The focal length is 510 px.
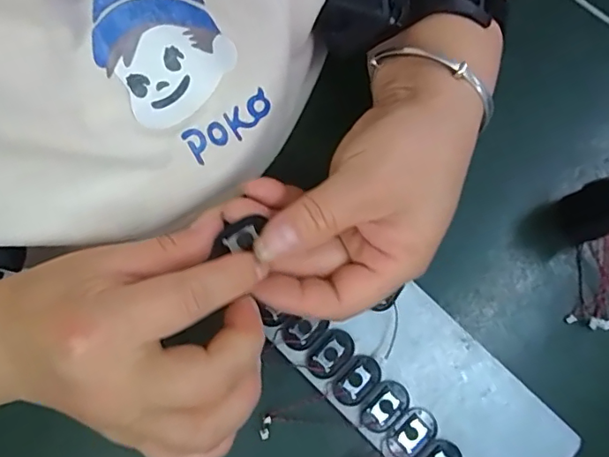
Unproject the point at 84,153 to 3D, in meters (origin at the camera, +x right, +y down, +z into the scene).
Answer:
(-0.096, -0.033, 0.224)

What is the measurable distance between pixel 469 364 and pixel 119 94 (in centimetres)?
22.3

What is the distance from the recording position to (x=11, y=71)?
197 millimetres

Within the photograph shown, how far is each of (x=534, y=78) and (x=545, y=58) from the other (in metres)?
0.015

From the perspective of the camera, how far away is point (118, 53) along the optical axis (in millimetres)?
218

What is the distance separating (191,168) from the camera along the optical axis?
0.251 meters

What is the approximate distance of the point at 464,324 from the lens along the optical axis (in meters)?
0.285

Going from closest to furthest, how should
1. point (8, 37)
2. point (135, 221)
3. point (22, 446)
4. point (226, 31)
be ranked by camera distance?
point (8, 37), point (226, 31), point (135, 221), point (22, 446)

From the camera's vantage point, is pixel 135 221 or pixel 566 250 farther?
pixel 566 250

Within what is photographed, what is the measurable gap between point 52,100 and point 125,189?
50 millimetres

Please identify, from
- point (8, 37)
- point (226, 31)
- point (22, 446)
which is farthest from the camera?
point (22, 446)

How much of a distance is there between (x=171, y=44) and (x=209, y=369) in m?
0.138

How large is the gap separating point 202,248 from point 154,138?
0.057 m

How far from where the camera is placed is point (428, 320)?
28.4cm

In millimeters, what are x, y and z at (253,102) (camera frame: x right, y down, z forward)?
(-23, -57, 234)

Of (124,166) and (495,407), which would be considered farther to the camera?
(495,407)

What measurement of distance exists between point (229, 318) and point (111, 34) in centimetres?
12.9

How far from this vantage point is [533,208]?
1.010 ft

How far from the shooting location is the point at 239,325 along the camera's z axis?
0.680 feet

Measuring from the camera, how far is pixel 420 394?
27.6cm

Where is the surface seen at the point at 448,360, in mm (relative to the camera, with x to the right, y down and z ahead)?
(79, 72, 280)

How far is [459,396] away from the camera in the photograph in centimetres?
27.6

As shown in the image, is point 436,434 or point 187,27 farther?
point 436,434
